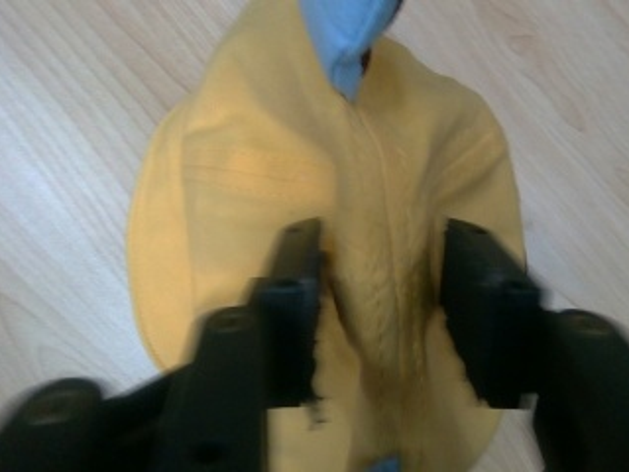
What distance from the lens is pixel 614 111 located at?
0.752 ft

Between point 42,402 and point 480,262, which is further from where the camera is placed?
point 480,262

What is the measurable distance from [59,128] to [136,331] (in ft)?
0.33

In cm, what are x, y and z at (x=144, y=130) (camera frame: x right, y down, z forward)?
(-8.1, -5.0, 20.8)

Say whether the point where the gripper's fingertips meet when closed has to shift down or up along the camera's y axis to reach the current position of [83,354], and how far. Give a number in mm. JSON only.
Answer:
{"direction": "down", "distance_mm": 49}

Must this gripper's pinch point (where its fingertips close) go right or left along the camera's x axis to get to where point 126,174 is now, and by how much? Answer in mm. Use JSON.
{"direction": "left", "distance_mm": 104}

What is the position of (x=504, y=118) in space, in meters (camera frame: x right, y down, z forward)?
(0.102, -0.063, 0.223)

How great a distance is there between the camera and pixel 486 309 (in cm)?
7.5

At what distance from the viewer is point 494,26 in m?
0.22

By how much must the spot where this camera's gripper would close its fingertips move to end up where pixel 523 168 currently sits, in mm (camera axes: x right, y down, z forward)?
(98, -43, 112)

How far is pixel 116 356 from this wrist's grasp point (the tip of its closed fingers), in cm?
15.2

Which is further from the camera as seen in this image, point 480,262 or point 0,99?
point 0,99

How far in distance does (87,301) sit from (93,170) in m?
0.06

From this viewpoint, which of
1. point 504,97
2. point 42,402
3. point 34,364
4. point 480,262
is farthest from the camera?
point 504,97

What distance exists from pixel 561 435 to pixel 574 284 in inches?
7.62

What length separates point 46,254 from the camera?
20.3 cm

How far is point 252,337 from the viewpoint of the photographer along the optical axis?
0.07 metres

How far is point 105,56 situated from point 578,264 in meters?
0.27

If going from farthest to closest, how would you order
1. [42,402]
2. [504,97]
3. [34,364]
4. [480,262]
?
[504,97], [34,364], [480,262], [42,402]

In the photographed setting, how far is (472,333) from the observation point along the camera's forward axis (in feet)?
0.27

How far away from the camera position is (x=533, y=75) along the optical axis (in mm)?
225

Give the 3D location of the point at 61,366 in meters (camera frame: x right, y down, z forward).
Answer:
(-0.116, 0.060, 0.203)

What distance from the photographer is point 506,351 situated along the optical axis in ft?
0.24

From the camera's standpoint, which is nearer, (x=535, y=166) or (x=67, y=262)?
(x=67, y=262)

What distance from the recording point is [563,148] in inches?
8.91

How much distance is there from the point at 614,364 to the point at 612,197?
214 millimetres

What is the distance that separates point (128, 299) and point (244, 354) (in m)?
0.16
